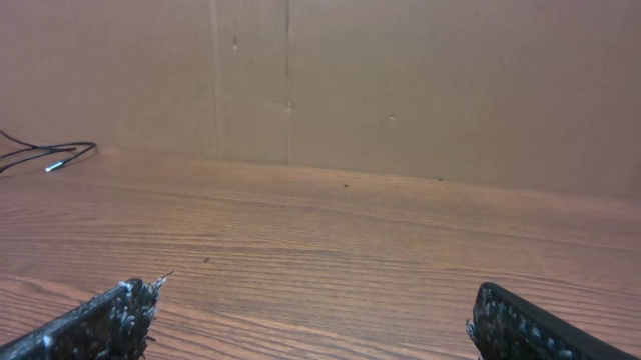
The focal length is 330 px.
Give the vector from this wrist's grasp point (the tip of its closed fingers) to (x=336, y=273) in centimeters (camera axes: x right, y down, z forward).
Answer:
(2.2, 7.5, 28.2)

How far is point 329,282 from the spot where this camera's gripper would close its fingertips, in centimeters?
28.0

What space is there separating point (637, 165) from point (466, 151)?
0.275m

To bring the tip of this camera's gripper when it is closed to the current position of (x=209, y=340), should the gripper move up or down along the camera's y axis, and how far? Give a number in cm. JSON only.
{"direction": "down", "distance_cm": 11.2}

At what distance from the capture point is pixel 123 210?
1.596 ft

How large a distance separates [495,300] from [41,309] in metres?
0.406

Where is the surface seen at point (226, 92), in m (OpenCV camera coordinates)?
(-0.175, -0.167, 0.627)

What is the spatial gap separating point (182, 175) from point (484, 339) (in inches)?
23.44

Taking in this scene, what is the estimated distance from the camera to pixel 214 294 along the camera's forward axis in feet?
1.119

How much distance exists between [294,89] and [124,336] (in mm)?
558

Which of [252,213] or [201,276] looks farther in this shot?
[252,213]

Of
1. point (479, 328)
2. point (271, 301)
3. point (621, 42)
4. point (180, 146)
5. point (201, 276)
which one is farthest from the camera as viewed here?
point (180, 146)

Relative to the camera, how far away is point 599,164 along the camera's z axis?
553mm

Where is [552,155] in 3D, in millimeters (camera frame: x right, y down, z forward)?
(410, -40, 562)

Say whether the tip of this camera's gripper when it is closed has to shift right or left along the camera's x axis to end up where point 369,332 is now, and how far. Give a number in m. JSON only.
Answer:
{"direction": "right", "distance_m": 0.049}

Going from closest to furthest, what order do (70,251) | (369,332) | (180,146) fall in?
(369,332)
(70,251)
(180,146)

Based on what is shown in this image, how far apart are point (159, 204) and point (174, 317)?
24.0 centimetres

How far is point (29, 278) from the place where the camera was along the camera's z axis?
1.161 ft

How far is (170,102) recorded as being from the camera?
0.657 m

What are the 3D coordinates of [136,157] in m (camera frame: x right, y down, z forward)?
(-0.379, -0.044, 0.678)

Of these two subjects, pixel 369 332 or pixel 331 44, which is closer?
pixel 369 332

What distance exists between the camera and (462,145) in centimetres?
58.4

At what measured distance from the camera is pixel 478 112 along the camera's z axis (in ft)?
1.828

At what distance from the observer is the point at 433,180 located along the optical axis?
616 mm

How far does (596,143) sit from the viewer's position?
542mm

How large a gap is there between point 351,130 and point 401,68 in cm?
13.9

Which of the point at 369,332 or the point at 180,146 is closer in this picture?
the point at 369,332
